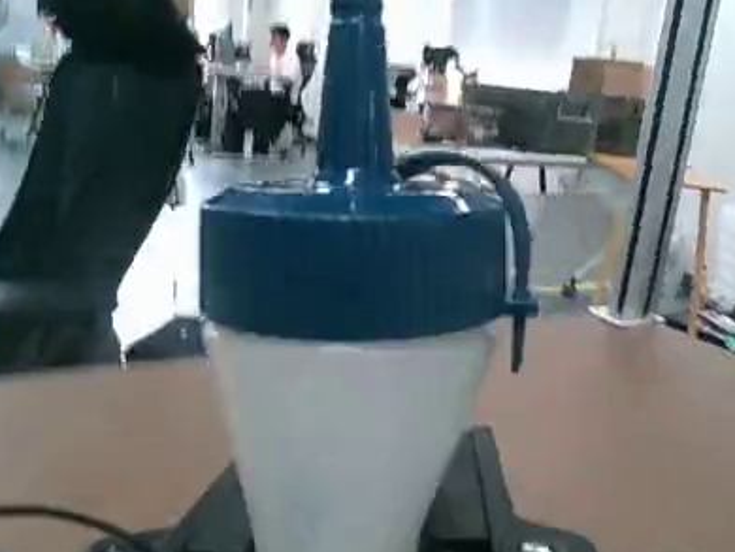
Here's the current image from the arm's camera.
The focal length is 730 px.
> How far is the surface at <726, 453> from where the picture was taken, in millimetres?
497 mm
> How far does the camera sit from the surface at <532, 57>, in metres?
4.809 m
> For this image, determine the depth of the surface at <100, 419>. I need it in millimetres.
464 mm
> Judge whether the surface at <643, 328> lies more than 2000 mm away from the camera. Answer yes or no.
no
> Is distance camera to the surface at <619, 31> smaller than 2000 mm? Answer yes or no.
no
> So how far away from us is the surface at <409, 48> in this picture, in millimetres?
5654 mm
